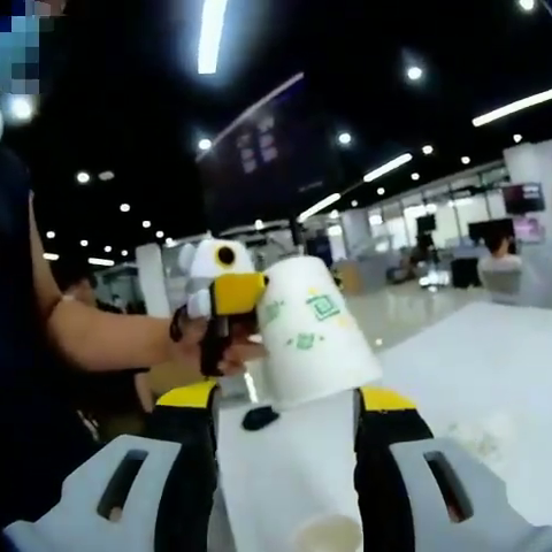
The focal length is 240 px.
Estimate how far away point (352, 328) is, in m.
0.119
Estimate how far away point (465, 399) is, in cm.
38.3
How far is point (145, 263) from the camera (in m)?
5.658
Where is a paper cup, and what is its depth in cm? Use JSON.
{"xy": [321, 355], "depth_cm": 10.8}
